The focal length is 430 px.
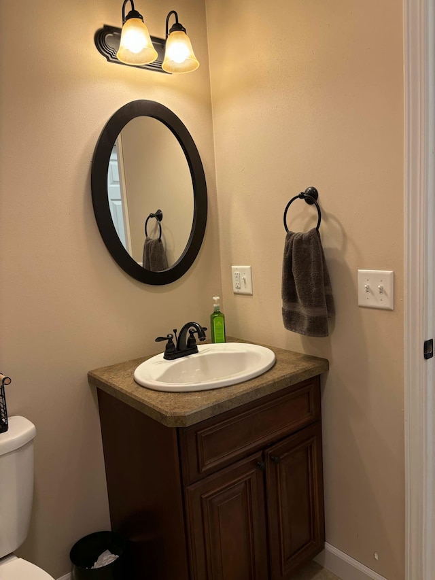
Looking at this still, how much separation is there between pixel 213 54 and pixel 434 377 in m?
1.61

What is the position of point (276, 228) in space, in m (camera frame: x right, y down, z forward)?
(0.24, -0.25, 1.73)

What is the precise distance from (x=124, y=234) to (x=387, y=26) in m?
1.14

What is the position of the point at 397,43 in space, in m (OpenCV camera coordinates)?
(0.53, -0.73, 1.26)

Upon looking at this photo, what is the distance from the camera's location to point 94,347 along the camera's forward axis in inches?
66.0

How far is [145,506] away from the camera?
57.4 inches

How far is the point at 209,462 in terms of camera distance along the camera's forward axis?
1300mm

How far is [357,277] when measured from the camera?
57.1 inches

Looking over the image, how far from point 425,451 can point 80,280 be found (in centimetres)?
134

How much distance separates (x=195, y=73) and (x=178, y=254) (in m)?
0.82

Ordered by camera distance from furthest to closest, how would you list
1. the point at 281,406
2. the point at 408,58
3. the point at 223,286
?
the point at 223,286
the point at 281,406
the point at 408,58

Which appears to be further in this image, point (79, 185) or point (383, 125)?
point (79, 185)

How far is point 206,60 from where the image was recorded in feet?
6.39

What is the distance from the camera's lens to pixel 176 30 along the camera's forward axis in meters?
1.57

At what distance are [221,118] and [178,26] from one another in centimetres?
44

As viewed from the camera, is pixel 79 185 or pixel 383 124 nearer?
pixel 383 124

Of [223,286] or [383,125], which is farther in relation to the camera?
[223,286]

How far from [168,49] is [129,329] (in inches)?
43.2

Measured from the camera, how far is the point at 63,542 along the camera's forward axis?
64.1 inches

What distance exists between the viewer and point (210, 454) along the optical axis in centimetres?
130

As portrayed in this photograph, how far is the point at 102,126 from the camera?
5.44 feet

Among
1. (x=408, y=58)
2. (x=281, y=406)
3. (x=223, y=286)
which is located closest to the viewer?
(x=408, y=58)

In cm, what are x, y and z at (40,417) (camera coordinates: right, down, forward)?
(-65, 47, 156)
